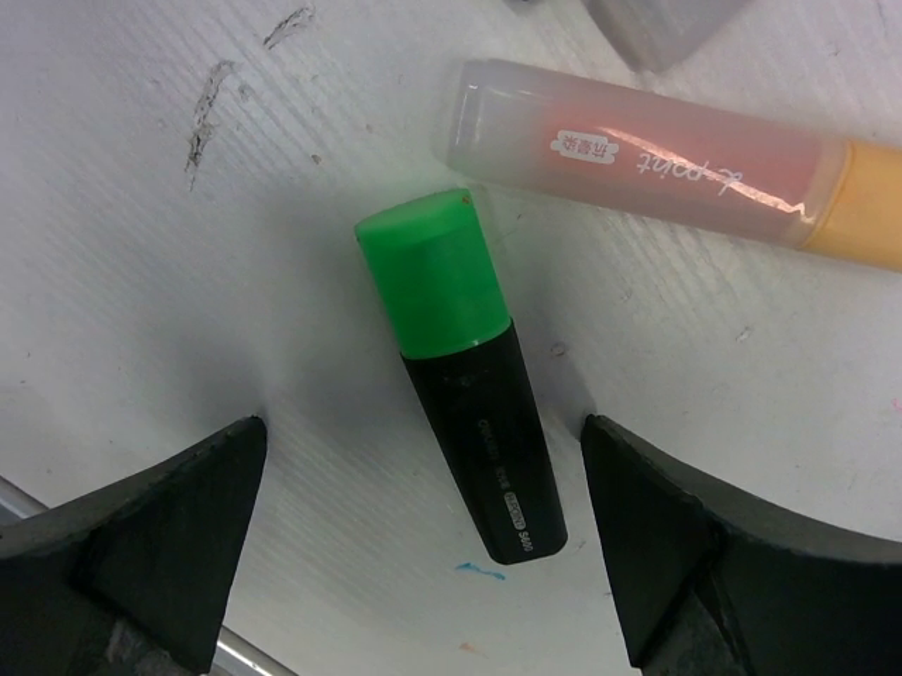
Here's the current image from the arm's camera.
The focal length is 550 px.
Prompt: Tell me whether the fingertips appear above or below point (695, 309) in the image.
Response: Below.

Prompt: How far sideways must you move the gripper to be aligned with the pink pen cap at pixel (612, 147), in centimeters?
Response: 3.8 to the right

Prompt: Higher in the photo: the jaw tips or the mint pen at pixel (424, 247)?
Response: The mint pen at pixel (424, 247).

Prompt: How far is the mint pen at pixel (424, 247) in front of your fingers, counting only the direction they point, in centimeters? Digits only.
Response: 1.0

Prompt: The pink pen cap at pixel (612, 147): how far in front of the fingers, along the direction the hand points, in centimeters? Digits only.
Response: 2.0

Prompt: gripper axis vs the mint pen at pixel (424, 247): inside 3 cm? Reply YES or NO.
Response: NO.

